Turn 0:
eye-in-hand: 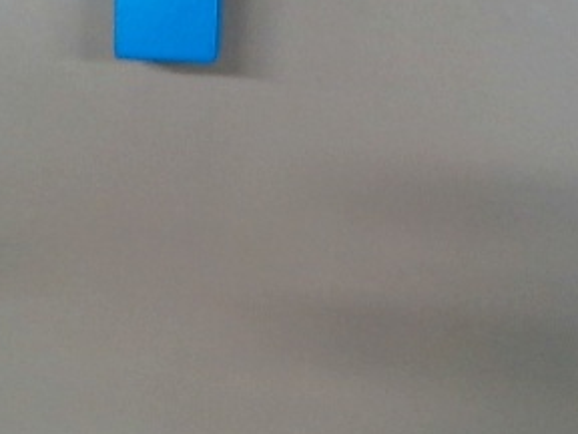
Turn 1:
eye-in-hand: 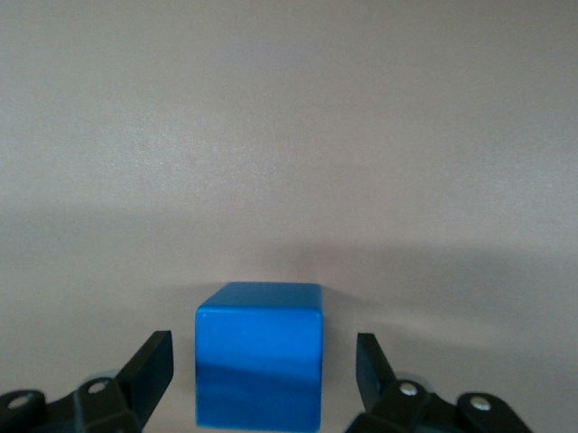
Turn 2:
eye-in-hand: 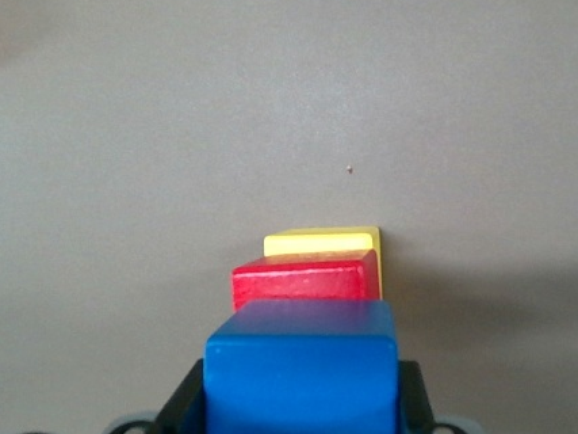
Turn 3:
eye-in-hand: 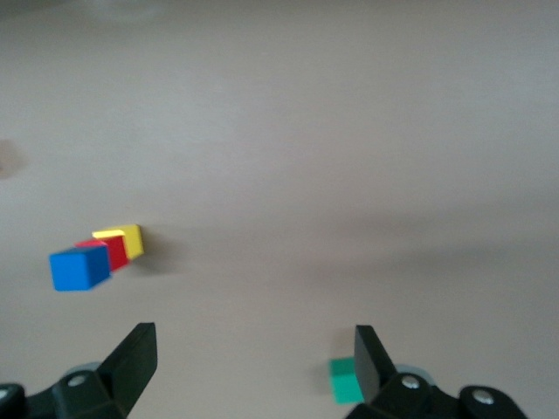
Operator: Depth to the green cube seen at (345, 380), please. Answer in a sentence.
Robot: The camera is separated from the green cube seen at (345, 380) by 0.521 meters.
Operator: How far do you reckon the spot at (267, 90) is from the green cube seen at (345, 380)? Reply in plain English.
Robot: Straight-line distance, the spot at (267, 90) to the green cube seen at (345, 380): 0.465 meters.
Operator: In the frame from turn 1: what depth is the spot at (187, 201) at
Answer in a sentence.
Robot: The z-distance from the camera to the spot at (187, 201) is 0.188 meters.
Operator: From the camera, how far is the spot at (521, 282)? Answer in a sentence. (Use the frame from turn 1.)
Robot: The camera is separated from the spot at (521, 282) by 0.179 meters.
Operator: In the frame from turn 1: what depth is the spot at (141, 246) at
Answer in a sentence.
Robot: The distance between the lens and the spot at (141, 246) is 0.191 meters.
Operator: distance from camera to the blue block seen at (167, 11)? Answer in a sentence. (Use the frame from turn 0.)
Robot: The camera depth at the blue block seen at (167, 11) is 0.369 meters.
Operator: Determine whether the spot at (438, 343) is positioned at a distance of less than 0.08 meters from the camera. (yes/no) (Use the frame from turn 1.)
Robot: no
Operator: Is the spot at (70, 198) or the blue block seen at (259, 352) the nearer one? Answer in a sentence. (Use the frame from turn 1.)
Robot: The nearer to the camera, of the spot at (70, 198) and the blue block seen at (259, 352), is the blue block seen at (259, 352).
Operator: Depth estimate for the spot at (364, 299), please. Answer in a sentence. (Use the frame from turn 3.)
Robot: Measured from the camera, the spot at (364, 299) is 0.559 meters away.
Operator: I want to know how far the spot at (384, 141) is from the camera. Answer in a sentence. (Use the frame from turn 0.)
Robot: From the lens, the spot at (384, 141) is about 0.442 meters away.
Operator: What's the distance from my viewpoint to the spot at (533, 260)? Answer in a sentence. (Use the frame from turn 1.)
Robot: The camera sees the spot at (533, 260) at a depth of 0.178 meters.
